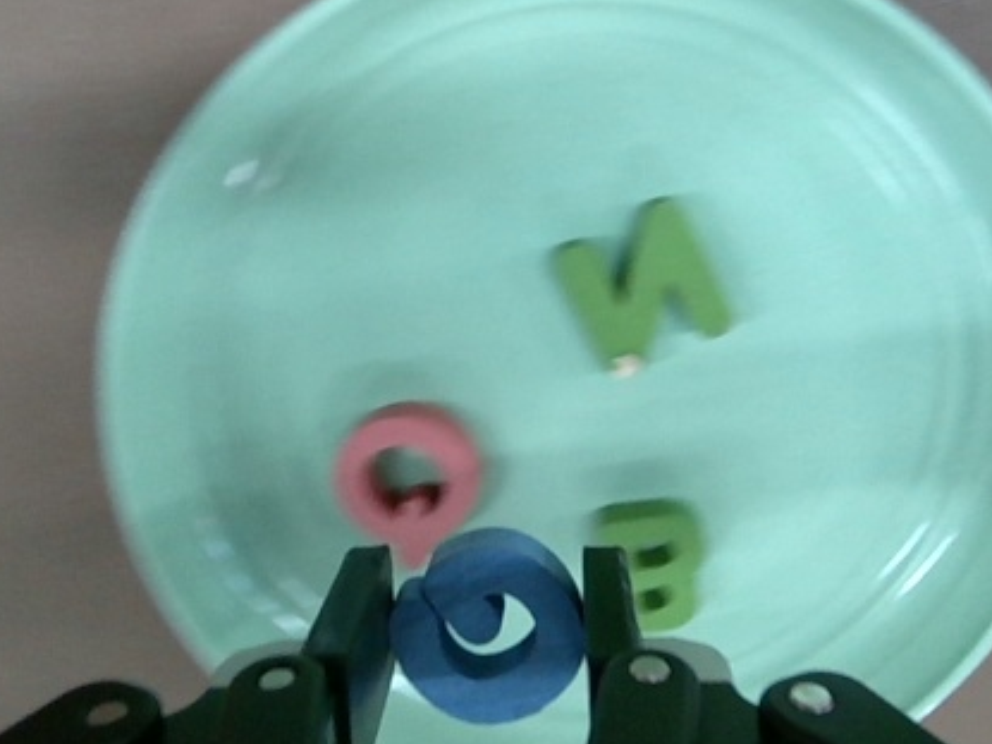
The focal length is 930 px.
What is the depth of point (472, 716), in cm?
14.9
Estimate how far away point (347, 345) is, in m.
0.204
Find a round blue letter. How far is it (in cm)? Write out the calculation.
Pixel: (484, 623)
Opposite edges: (424, 697), (561, 560)
Size in pixels = sqrt((561 - 424)^2 + (697 - 560)^2) = 194 px
Actual size: about 3.1 cm
Depth = focal length * actual size / size in pixels = 930 * 3.1 / 194 = 14.9 cm
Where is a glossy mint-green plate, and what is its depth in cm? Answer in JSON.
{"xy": [899, 137], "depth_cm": 18.6}
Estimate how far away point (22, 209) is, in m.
0.200
